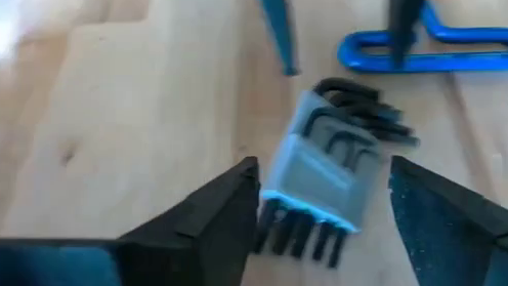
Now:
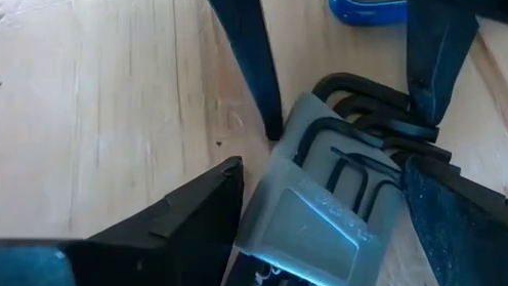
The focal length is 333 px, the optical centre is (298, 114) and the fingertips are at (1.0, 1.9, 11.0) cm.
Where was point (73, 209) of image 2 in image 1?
[139, 182]
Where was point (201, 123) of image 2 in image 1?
[231, 130]
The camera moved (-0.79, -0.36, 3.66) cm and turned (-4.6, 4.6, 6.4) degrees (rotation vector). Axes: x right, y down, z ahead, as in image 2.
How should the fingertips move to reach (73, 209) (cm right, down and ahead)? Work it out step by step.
Same point in image 1: (139, 182)
Lens distortion: small
Without the rotation = (139, 182) rotated by (4.6, -4.6, -6.4) degrees = (115, 176)
Shift in x = 115 - 73 = 42 px
Pixels from centre = 115 - 298 = -183 px
Depth = (focal length × move right - pixels from centre × move ahead) / shift = (333 × (-0.79) - (-183) × 3.66) / 42 = (-263.07 - (-669.78)) / 42 = 406.71 / 42 = 9.7 cm
Right of the camera = (x - centre x) × depth / focal length = (73 - 298) × 9.7 / 333 = -6.6 cm
Down from the camera = (y - centre y) × depth / focal length = (209 - 114) × 9.7 / 333 = 2.8 cm
From the fingertips = (right, down, depth) - fingertips = (-6.6, 2.8, 9.7) - (1.0, 1.9, 11.0) = (-7.6, 0.9, -1.3) cm
Between the fingers? no
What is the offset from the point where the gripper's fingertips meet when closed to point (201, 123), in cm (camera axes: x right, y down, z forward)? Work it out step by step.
Same point in image 1: (231, 130)
Lens distortion: small
Without the rotation = (231, 130) rotated by (4.6, -4.6, -6.4) degrees = (204, 112)
Shift in y = 112 - 123 = -11 px
Pixels from centre = 112 - 114 = -2 px
Depth = (focal length × move down - pixels from centre × move ahead) / shift = (333 × (-0.36) - (-2) × 3.66) / (-11) = (-119.88 - (-7.32)) / (-11) = -112.56 / (-11) = 10.2 cm
Right of the camera = (x - centre x) × depth / focal length = (201 - 298) × 10.2 / 333 = -3.0 cm
Down from the camera = (y - centre y) × depth / focal length = (123 - 114) × 10.2 / 333 = 0.3 cm
From the fingertips = (right, down, depth) - fingertips = (-3.0, 0.3, 10.2) - (1.0, 1.9, 11.0) = (-4.0, -1.6, -0.8) cm
Between the fingers? maybe
